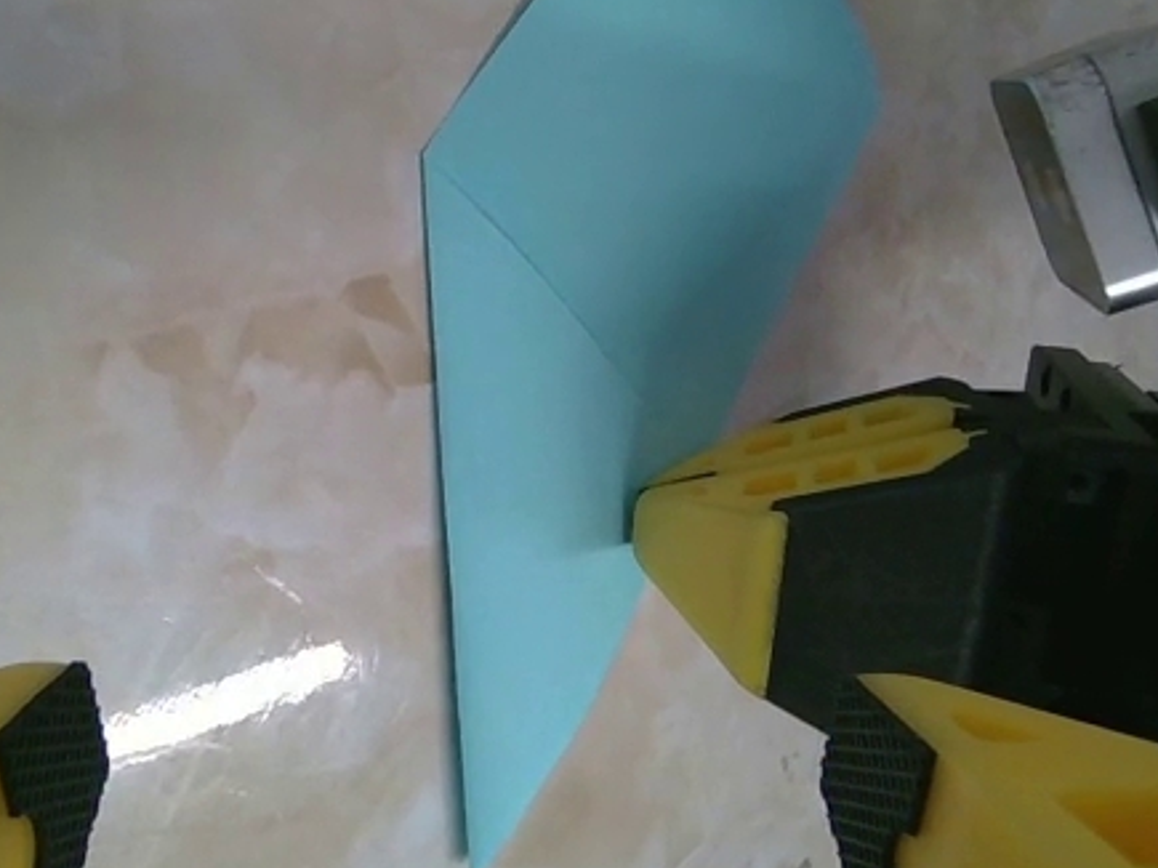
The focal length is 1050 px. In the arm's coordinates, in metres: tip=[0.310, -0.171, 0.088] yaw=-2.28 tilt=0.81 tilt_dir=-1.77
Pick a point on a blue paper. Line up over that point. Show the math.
Blue paper: pixel (637, 171)
Where the gripper would land: (107, 542)
Gap right in the picture ≈ 0.112 m
Gap up in the picture ≈ 0.058 m
Picture right, in the arm's axes = (cos(yaw), sin(yaw)) = (cos(-2.28), sin(-2.28)) = (-0.651, -0.759)
Picture up, in the arm's axes = (-sin(yaw), cos(yaw)) = (0.759, -0.651)
Move = gap right × picture right + gap up × picture up = 0.112 × (-0.651, -0.759) + 0.058 × (0.759, -0.651) = (-0.029, -0.123) m
New position = tip + move = (0.310, -0.171) + (-0.029, -0.123) = (0.281, -0.294) m
Distance to move = √((-0.029)² + (-0.123)²) = 0.126 m
Lined up before the move (within 0.02 m)? 0.126 ≥ 0.02, so no
